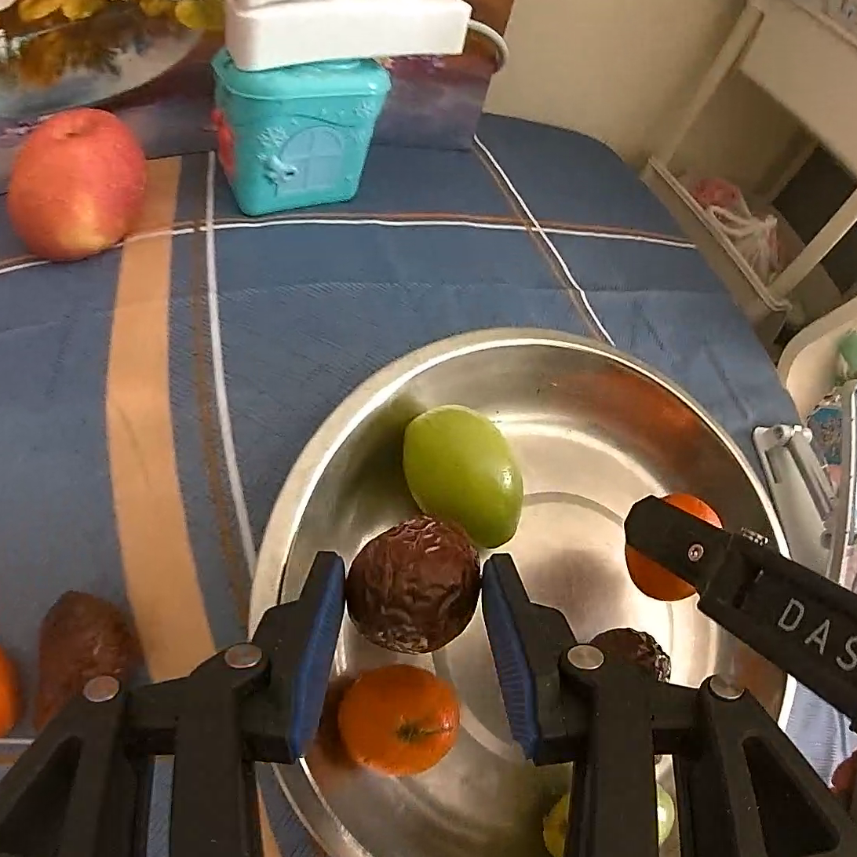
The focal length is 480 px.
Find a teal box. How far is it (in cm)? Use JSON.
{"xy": [294, 129], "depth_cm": 18.5}
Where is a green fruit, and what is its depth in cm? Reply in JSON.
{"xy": [463, 475], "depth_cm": 15.2}
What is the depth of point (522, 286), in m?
0.243
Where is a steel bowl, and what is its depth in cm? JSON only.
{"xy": [557, 373], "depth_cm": 19.2}
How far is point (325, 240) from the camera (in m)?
0.222
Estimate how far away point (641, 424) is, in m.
0.201
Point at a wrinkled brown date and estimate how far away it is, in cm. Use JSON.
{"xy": [413, 596], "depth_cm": 11.0}
